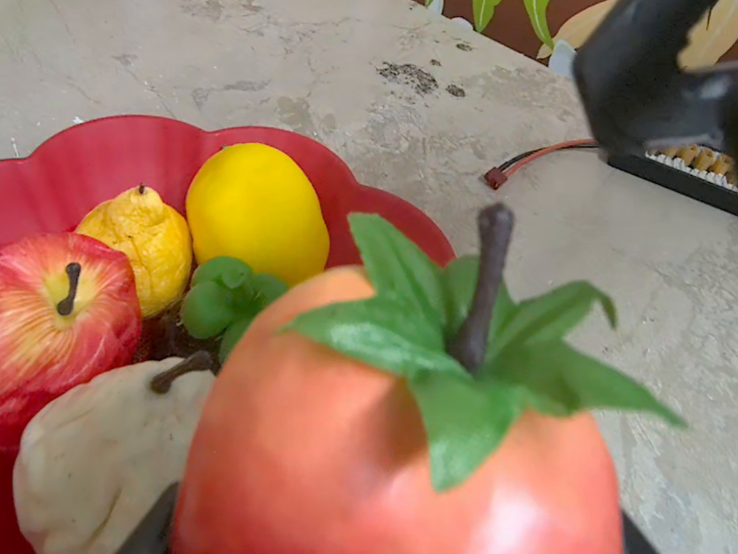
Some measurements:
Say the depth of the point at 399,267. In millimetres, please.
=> 82 millimetres
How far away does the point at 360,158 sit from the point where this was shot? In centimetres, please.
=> 42.5 centimetres
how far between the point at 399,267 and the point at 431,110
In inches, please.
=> 17.0 inches
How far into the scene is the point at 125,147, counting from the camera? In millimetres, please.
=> 313 millimetres
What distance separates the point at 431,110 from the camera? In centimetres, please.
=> 49.0 centimetres
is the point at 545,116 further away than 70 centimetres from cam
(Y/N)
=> N
